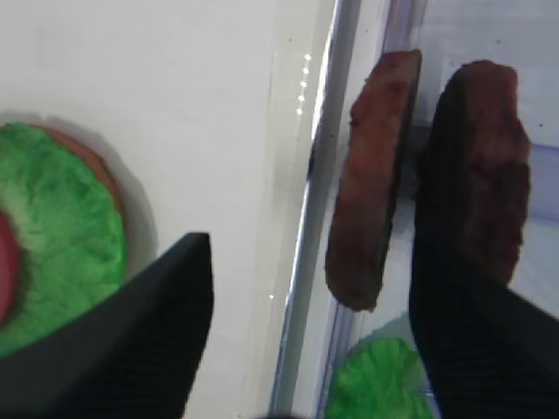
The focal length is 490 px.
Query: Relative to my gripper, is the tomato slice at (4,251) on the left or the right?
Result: Left.
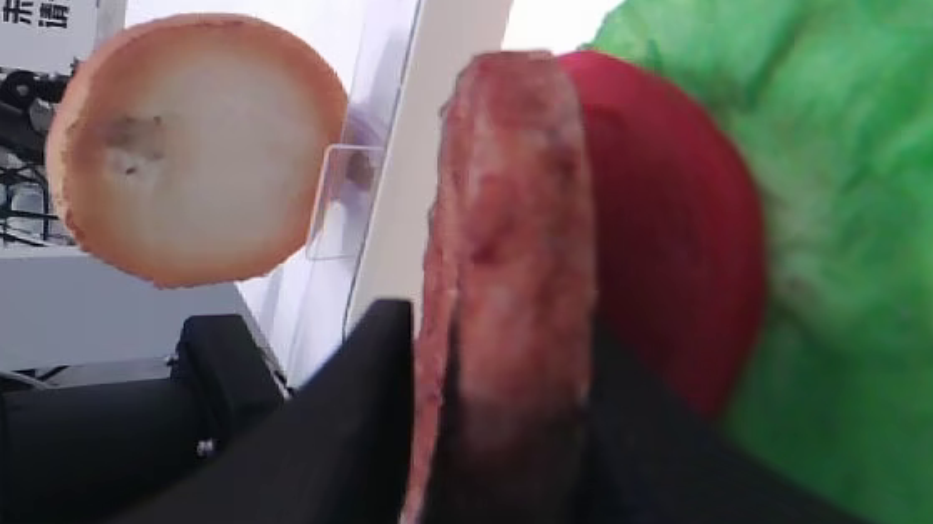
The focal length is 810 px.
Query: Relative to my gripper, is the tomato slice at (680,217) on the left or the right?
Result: Right.
